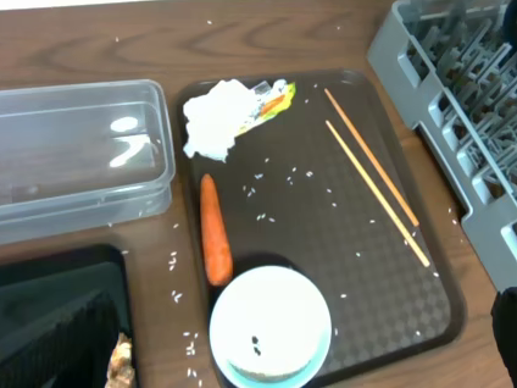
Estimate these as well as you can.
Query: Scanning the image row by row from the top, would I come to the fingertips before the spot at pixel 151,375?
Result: Yes.
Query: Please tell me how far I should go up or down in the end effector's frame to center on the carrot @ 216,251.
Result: The gripper's vertical error to the carrot @ 216,251, expressed in its own frame, is 19.9 centimetres down.
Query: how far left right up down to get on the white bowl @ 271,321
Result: Move the gripper 3.9 centimetres left and 26.1 centimetres down.
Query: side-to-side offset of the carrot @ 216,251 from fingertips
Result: For the carrot @ 216,251: 9.9 centimetres left.
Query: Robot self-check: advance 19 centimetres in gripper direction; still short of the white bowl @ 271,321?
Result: Yes.
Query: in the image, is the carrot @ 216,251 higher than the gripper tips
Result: Yes.
